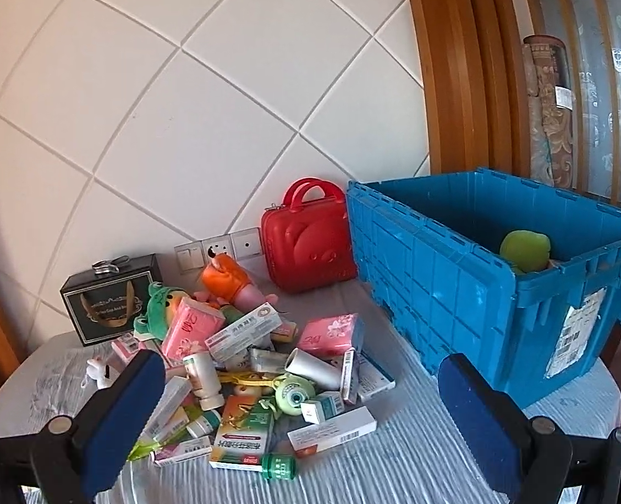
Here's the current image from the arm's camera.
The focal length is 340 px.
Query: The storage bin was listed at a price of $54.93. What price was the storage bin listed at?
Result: $54.93
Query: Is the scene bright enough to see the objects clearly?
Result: Yes, the scene is evenly and brightly lit, and the objects are easy to see.
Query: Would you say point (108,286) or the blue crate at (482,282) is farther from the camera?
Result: point (108,286)
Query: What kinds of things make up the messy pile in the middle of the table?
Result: The pile holds small cardboard boxes, bottles and soft toys.
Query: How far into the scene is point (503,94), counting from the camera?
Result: 95.1 centimetres
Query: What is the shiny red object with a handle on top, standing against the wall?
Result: A small carrying case
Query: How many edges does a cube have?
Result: A cube has 12 edges.
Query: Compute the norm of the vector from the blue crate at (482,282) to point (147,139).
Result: 82.6 centimetres
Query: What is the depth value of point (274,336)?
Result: 66.8 centimetres
